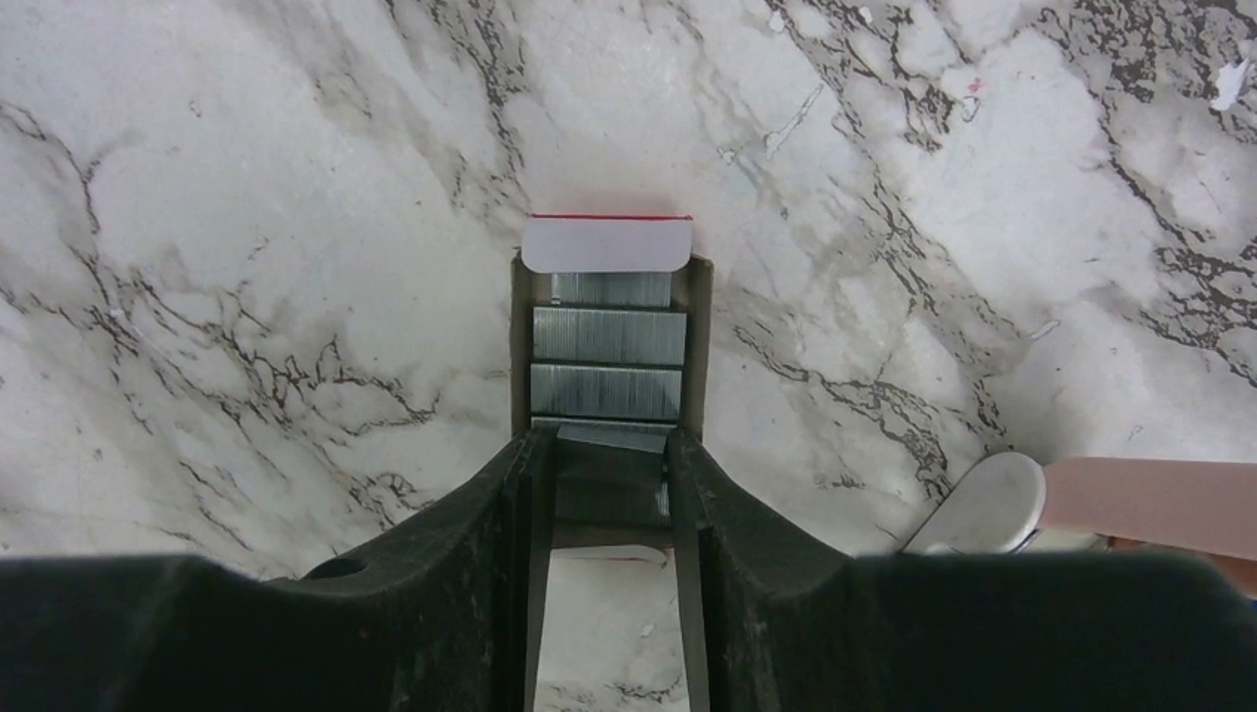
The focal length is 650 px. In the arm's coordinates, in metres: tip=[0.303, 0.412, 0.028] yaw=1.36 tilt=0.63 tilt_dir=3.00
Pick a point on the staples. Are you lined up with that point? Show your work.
Staples: pixel (607, 392)
Where the gripper would land if lowered vertically: (609, 441)
Gap right in the picture ≈ -0.001 m
Gap up in the picture ≈ 0.012 m
Picture right, in the arm's axes = (cos(yaw), sin(yaw)) = (cos(1.36), sin(1.36)) = (0.209, 0.978)
Picture up, in the arm's axes = (-sin(yaw), cos(yaw)) = (-0.978, 0.209)
Move = gap right × picture right + gap up × picture up = -0.001 × (0.209, 0.978) + 0.012 × (-0.978, 0.209) = (-0.012, 0.002) m
Target = tip + move = (0.303, 0.412) + (-0.012, 0.002) = (0.291, 0.414) m
Length of the move = √((-0.012)² + 0.002²) = 0.012 m
Lined up (within 0.02 m)? 0.012 < 0.02, so yes
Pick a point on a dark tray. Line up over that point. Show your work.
Dark tray: pixel (519, 341)
Where the gripper would land if lowered vertically: (609, 441)
Gap right in the picture ≈ -0.021 m
Gap up in the picture ≈ 0.023 m
Picture right, in the arm's axes = (cos(yaw), sin(yaw)) = (cos(1.36), sin(1.36)) = (0.209, 0.978)
Picture up, in the arm's axes = (-sin(yaw), cos(yaw)) = (-0.978, 0.209)
Move = gap right × picture right + gap up × picture up = -0.021 × (0.209, 0.978) + 0.023 × (-0.978, 0.209) = (-0.027, -0.016) m
Target = tip + move = (0.303, 0.412) + (-0.027, -0.016) = (0.276, 0.396) m
Length of the move = √((-0.027)² + (-0.016)²) = 0.031 m
Lined up already (within 0.02 m)? 0.031 ≥ 0.02, so no
